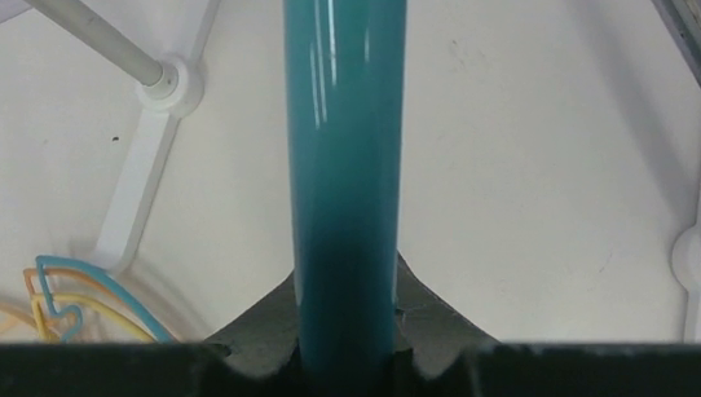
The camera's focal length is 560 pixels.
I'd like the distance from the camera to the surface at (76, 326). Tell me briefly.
It's roughly 47.9cm from the lens.
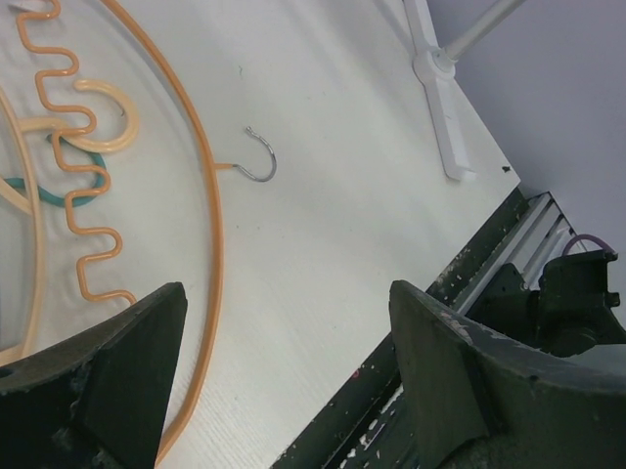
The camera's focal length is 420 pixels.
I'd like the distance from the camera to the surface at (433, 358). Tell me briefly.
It's roughly 10.2cm from the lens.
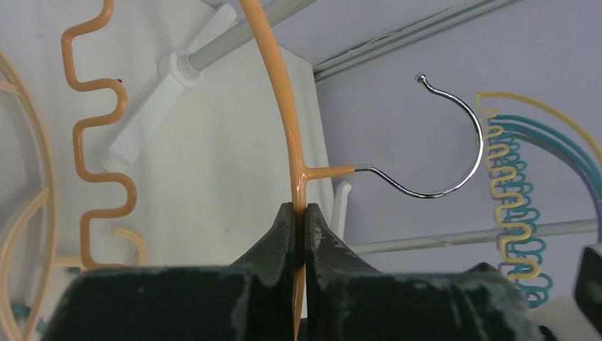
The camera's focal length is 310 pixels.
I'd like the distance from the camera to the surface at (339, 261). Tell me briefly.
It's roughly 7.9cm from the lens.
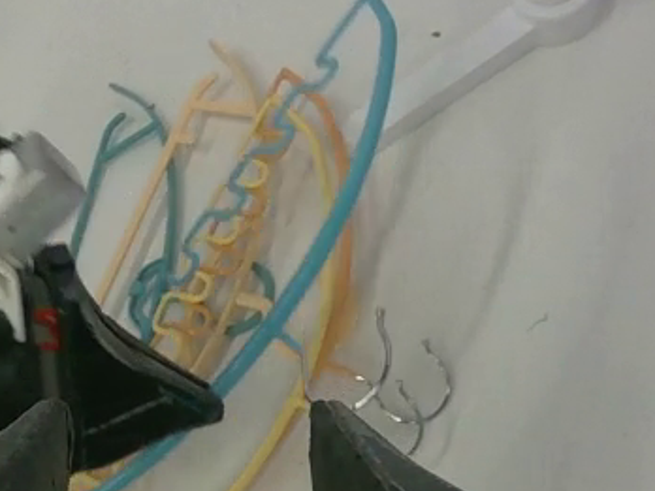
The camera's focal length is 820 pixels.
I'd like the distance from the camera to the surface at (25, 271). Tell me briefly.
It's roughly 32.2cm from the lens.
